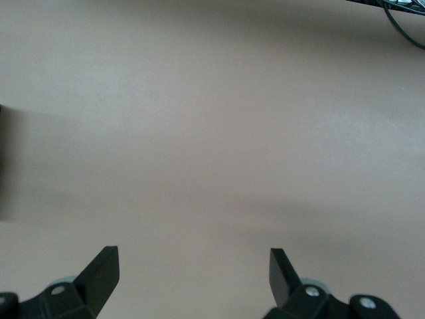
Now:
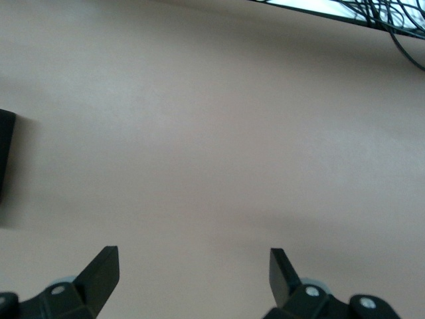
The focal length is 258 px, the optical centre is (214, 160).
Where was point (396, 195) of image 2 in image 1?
[390, 176]
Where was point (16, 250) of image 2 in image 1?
[11, 242]
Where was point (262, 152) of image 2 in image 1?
[254, 137]
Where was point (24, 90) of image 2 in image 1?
[8, 79]
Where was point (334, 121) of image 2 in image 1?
[327, 103]
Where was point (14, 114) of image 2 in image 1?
[1, 106]
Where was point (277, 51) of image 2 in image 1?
[267, 32]
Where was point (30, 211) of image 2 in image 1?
[23, 203]
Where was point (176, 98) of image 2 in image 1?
[165, 83]
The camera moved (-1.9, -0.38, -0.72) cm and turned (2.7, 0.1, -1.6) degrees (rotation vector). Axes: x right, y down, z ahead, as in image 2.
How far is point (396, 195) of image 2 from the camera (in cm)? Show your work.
Same point in image 1: (390, 176)
Lens distortion: small
With the camera's turn undone = (390, 176) rotated by (-2.7, -0.1, 1.6) degrees = (389, 193)
Shift in x = 389 - 396 = -7 px, too small to triangulate
Estimated depth ~ 57.1 cm
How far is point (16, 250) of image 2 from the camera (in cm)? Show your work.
Same point in image 1: (11, 242)
Lens distortion: small
With the camera's turn undone = (11, 242) rotated by (-2.7, -0.1, 1.6) degrees = (5, 250)
Shift in x = 5 - 16 = -11 px
Pixels from centre = 5 - 214 = -209 px
Depth = (focal length * move right - pixels from centre * move ahead) / shift = (258 * (-1.9) - (-209) * (-0.72)) / (-11) = (-490.2 - 150.48) / (-11) = -640.68 / (-11) = 58.2 cm
